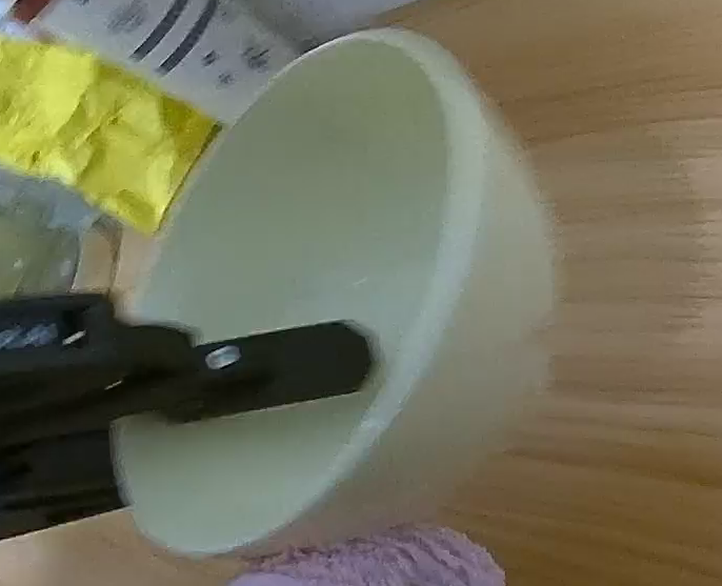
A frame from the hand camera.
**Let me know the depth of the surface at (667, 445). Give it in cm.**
About 22.1 cm

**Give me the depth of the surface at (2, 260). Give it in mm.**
About 523 mm

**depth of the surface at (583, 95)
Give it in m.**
About 0.309 m

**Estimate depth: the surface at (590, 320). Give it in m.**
About 0.261 m

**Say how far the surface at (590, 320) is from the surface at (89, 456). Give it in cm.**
About 16.7 cm

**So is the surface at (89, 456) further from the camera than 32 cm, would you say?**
No

